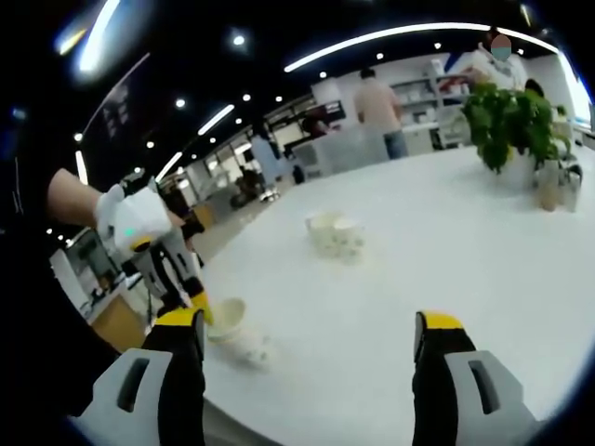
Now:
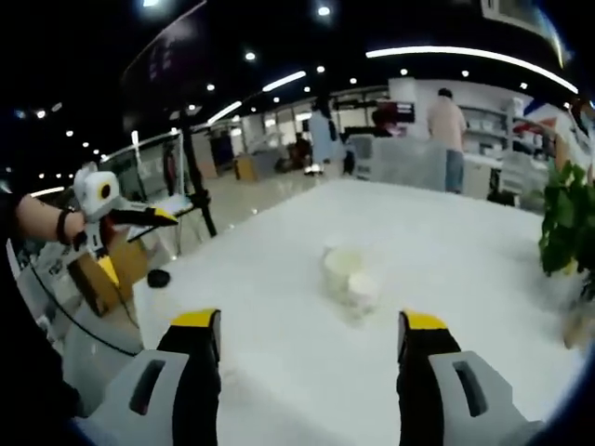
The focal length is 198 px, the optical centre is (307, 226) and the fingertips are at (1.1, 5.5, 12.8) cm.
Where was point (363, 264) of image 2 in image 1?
[342, 215]
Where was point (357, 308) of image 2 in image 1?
[349, 244]
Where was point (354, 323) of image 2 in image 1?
[350, 261]
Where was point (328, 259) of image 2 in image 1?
[312, 223]
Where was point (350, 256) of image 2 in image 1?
[330, 215]
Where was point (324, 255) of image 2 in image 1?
[309, 224]
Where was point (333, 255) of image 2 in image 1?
[315, 219]
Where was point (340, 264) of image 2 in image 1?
[323, 221]
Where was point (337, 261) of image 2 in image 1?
[320, 221]
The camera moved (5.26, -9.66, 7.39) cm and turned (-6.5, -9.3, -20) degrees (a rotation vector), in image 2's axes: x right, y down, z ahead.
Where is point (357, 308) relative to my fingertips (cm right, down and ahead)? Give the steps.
In image 1: (349, 244)
Lens distortion: too large to triangulate
Depth by eye: about 27.5 cm
Right of the camera: about 7.6 cm
Down from the camera: about 12.5 cm
From the fingertips = (right, down, depth) - fingertips = (7.6, 12.5, 27.5) - (1.1, 5.5, 12.8) = (6.5, 7.0, 14.7) cm
Between the fingers? no
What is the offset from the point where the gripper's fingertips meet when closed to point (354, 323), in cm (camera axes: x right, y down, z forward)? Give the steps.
In image 1: (350, 261)
Lens distortion: too large to triangulate
Depth by eye: about 30.2 cm
Right of the camera: about 8.1 cm
Down from the camera: about 16.7 cm
From the fingertips = (right, down, depth) - fingertips = (8.1, 16.7, 30.2) - (1.1, 5.5, 12.8) = (7.0, 11.2, 17.4) cm
Between the fingers? no
